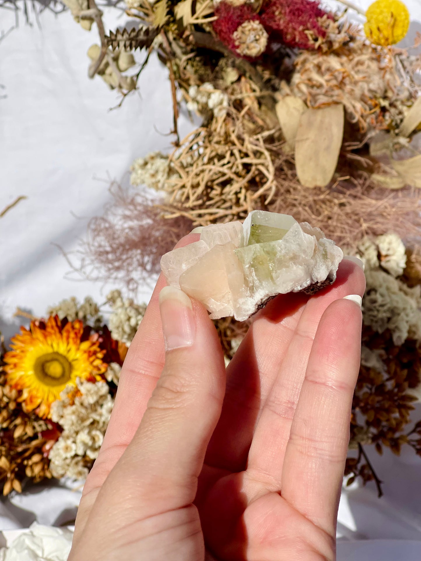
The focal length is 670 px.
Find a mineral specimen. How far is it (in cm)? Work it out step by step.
Location: (252, 262)
Edge pixels: (166, 276), (341, 251)
Span in the image = √((341 − 166)² + (276 − 251)²) = 177 px
True span ≈ 4.8 cm
Distance = focal length × true span ÷ span in the image = 670 × 4.8 ÷ 177 = 18.2 cm
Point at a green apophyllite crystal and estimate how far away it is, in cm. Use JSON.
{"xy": [265, 234], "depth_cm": 18.4}
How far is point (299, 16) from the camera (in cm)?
26.1
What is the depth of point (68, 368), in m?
0.245
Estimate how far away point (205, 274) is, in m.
0.181
